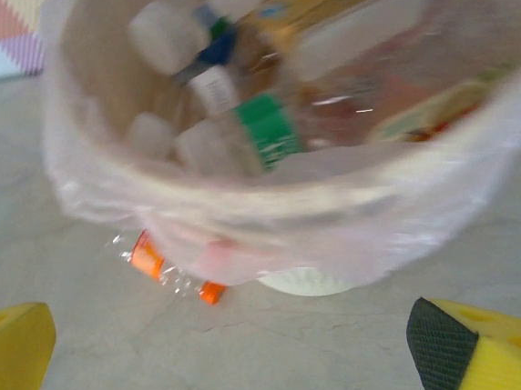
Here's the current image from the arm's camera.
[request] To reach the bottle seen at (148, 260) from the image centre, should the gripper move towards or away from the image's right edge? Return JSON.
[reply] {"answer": "away from"}
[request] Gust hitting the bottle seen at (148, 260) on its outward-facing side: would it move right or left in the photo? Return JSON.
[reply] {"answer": "right"}
